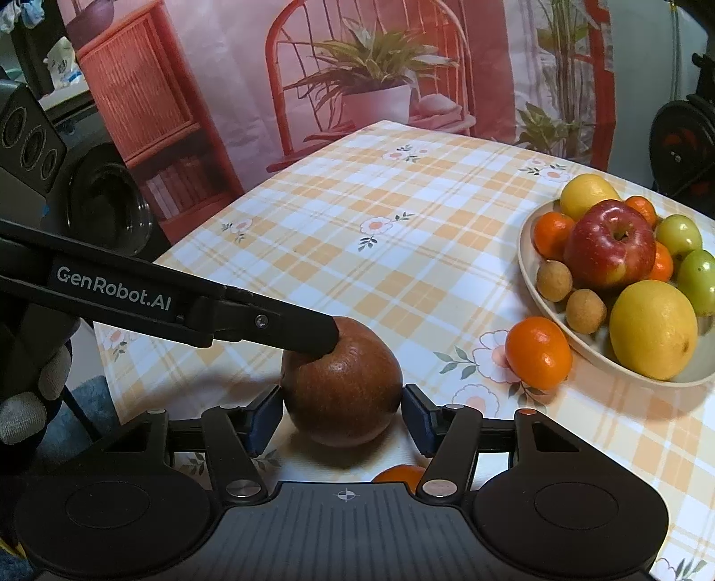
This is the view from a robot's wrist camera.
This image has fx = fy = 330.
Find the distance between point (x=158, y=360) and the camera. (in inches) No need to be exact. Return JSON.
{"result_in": 10}
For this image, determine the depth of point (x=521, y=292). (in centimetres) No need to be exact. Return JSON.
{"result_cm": 21}
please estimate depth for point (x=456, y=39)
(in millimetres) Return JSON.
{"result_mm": 473}
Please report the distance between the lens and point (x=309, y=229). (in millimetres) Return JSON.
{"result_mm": 333}
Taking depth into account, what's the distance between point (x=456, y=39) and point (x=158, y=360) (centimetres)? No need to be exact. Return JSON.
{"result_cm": 74}
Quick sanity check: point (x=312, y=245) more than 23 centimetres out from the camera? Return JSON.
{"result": true}
